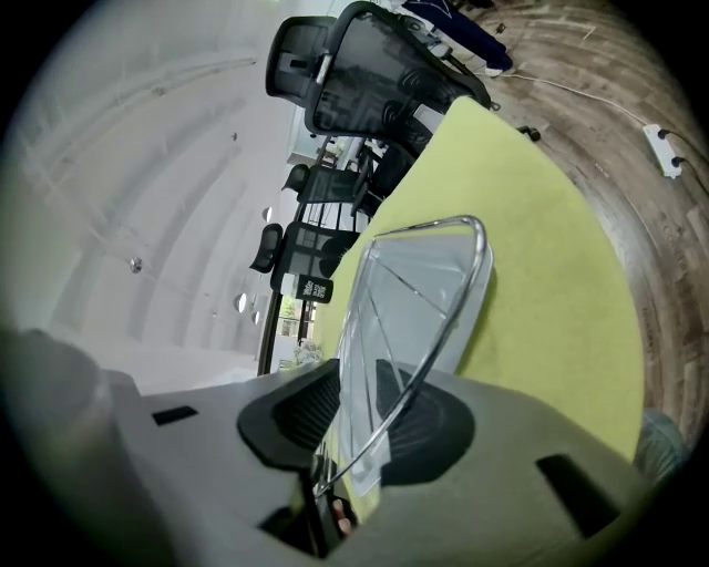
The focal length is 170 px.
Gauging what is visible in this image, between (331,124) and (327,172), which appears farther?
(327,172)

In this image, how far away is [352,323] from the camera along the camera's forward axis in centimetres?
28.2

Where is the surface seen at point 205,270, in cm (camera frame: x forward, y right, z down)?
(344.7, -385.3, -22.4)

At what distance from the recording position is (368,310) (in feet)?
0.824

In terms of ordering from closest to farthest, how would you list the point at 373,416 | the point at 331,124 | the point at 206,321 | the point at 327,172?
the point at 373,416 → the point at 331,124 → the point at 327,172 → the point at 206,321

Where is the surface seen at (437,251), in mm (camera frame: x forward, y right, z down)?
(145, 74, -25)

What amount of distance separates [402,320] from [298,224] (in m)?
1.120

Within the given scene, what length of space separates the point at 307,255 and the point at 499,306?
1046 mm

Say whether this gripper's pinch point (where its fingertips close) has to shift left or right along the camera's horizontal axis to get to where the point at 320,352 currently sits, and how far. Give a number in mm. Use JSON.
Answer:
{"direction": "left", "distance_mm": 102}

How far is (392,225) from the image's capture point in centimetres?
24.4

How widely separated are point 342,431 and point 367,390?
0.117m

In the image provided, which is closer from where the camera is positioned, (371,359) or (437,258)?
(437,258)

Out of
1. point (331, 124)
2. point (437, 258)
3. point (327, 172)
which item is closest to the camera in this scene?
point (437, 258)

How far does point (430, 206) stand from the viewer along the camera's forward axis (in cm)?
16.9

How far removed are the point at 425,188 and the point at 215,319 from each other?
567.5cm

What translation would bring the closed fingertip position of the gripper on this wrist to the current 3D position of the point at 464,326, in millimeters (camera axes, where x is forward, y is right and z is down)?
(-8, 79, -22)

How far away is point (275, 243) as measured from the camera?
39.08 inches

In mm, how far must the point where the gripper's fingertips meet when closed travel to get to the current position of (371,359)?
118

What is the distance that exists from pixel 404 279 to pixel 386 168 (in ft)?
3.856

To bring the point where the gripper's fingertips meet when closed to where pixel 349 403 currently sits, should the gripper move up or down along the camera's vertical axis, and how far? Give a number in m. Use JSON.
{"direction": "down", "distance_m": 0.147}

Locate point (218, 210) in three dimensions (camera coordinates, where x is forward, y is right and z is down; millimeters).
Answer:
(3531, -3633, -1812)

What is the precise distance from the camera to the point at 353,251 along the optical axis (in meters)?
0.402

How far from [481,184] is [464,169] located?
0.102ft

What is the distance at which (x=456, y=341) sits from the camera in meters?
0.102

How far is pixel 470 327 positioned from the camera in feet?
0.309

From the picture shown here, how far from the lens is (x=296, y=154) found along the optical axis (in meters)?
4.832
